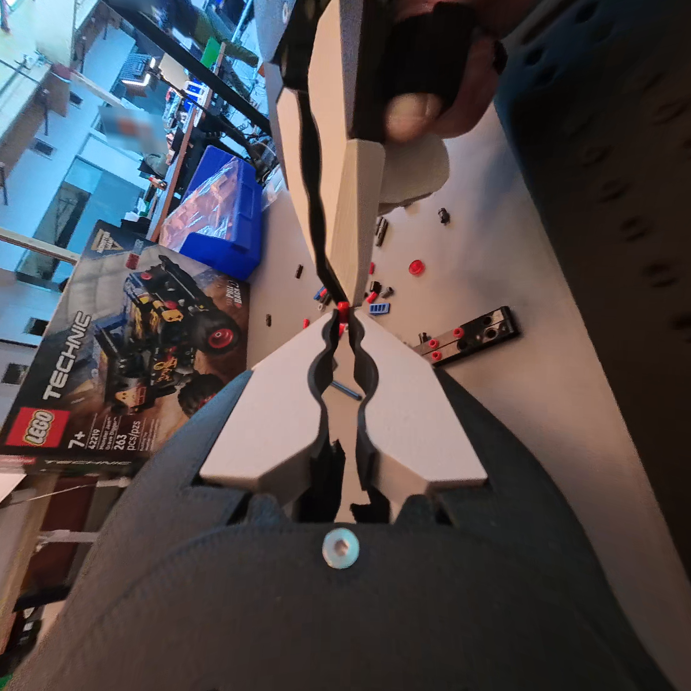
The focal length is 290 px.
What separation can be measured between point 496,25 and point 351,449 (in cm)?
23.8

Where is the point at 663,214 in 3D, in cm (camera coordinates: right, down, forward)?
(11.7, -4.8, 10.9)

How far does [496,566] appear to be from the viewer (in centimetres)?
4.7

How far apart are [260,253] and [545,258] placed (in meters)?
0.406

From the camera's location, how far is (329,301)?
0.942 ft

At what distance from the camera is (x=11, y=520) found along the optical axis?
0.854ft

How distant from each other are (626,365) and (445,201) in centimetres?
15.6

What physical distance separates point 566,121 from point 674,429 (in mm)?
146

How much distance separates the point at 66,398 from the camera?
0.825ft

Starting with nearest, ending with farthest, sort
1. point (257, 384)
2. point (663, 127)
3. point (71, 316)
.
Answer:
point (257, 384)
point (663, 127)
point (71, 316)

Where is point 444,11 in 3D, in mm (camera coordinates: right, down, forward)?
(31, -107, 94)

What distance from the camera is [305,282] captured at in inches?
13.09

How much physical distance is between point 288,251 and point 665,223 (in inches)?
13.69

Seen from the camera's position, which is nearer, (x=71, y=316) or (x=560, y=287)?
(x=560, y=287)

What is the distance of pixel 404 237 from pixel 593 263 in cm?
13.4

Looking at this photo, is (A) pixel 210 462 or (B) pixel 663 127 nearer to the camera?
(A) pixel 210 462

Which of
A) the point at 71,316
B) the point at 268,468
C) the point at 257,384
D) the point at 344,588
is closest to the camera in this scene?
the point at 344,588

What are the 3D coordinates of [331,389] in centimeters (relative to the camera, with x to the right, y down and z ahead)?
(-1.2, 3.7, 25.1)

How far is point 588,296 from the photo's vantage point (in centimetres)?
12.6

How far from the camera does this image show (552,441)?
13.1cm

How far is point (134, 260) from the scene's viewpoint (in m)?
0.346

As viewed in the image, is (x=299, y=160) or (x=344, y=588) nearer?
(x=344, y=588)

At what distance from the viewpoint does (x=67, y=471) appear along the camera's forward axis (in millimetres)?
267
